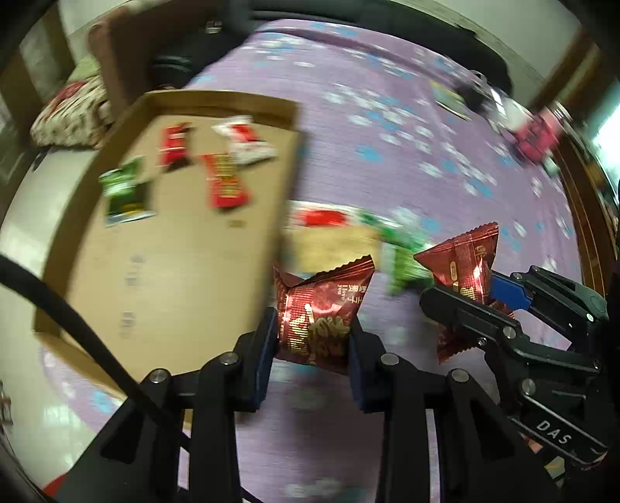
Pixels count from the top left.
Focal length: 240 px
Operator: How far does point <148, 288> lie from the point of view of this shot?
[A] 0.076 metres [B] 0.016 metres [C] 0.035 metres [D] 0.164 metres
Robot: D
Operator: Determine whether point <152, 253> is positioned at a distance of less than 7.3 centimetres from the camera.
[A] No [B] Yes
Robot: A
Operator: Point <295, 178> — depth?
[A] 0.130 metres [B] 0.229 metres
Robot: B
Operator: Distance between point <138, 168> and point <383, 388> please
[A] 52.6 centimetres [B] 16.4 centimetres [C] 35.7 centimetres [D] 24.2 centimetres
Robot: D
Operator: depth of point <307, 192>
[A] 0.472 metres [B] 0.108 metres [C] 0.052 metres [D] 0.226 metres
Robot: D
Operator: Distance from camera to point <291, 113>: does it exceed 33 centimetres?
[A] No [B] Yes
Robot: A
